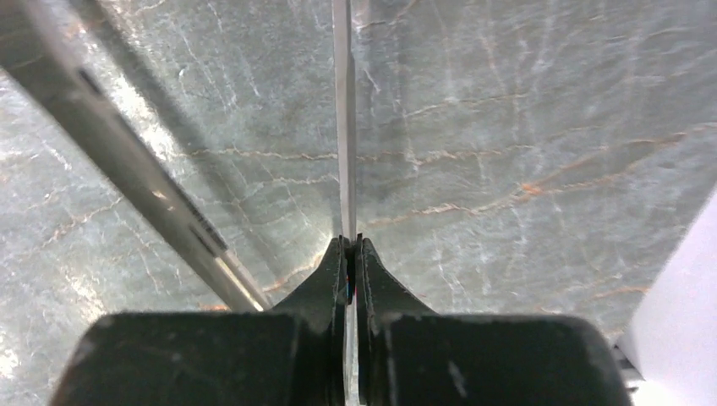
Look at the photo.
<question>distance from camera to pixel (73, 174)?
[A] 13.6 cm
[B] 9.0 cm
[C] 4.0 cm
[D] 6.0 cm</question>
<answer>[A] 13.6 cm</answer>
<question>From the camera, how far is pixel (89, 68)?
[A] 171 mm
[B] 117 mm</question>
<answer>[B] 117 mm</answer>
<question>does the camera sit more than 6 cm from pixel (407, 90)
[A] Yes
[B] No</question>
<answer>[A] Yes</answer>
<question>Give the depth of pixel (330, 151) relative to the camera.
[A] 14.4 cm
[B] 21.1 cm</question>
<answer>[A] 14.4 cm</answer>
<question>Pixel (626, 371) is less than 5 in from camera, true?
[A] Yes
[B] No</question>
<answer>[B] No</answer>
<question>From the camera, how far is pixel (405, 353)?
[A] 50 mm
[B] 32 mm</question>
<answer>[B] 32 mm</answer>
